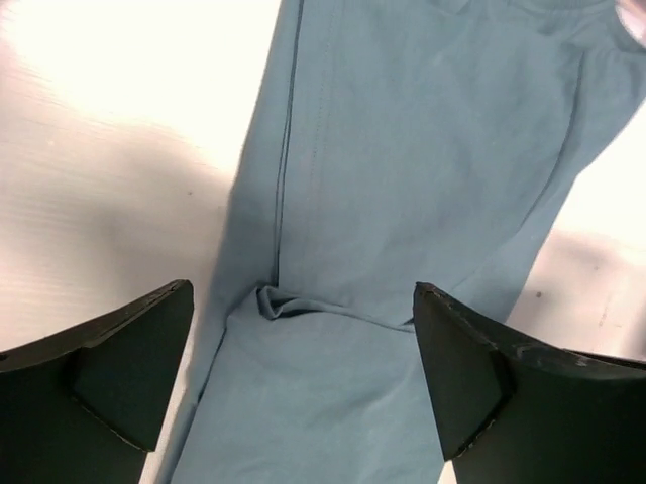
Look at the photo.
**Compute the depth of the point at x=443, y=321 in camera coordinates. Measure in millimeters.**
114 millimeters

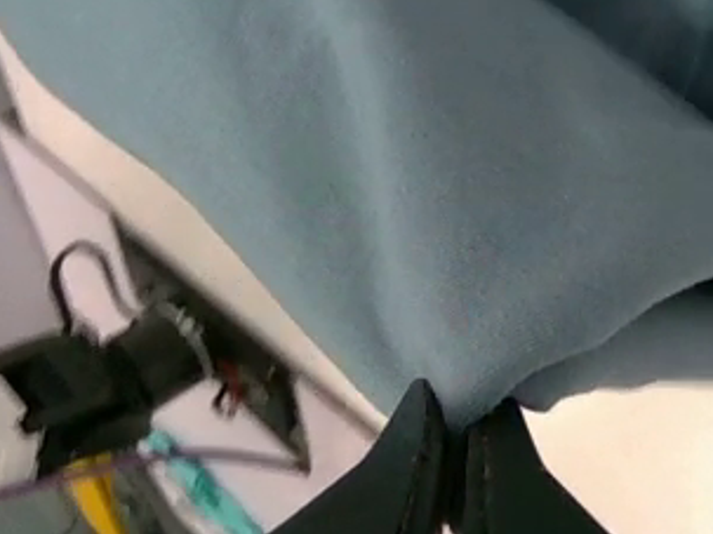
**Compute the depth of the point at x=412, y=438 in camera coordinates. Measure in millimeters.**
112 millimeters

